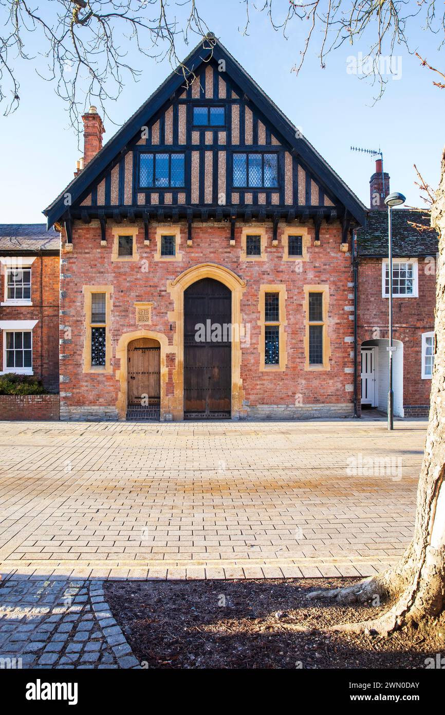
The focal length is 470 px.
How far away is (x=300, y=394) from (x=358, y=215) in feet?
23.3

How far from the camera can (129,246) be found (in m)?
18.2

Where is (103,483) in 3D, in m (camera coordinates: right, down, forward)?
(-2.22, 2.35, 8.75)

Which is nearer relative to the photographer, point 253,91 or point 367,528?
point 367,528

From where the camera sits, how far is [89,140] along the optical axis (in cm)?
2020

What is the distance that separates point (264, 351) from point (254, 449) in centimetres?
647

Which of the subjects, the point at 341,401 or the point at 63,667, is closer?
the point at 63,667

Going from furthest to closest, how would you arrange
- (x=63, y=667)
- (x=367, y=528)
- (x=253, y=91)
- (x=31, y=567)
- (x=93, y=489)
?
1. (x=253, y=91)
2. (x=93, y=489)
3. (x=367, y=528)
4. (x=31, y=567)
5. (x=63, y=667)

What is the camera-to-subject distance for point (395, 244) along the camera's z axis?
19.5 metres

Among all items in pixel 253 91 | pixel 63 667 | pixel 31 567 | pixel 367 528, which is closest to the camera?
pixel 63 667

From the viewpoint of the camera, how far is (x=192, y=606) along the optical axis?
159 inches

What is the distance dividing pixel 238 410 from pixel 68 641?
47.5 ft

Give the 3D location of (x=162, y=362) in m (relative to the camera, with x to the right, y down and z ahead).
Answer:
(-2.28, 0.21, 17.84)

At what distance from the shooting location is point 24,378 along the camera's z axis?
20109mm

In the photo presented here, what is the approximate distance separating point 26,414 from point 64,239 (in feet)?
22.5

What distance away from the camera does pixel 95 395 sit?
1797 centimetres

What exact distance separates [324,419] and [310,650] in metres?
14.8

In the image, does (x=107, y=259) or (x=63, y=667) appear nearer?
(x=63, y=667)

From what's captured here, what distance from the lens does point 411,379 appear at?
19047mm

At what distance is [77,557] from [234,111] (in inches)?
679

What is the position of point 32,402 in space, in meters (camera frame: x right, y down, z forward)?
(-7.27, 1.72, 17.97)

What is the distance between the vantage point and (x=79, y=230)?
18016 millimetres

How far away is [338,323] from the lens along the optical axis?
18.3 m
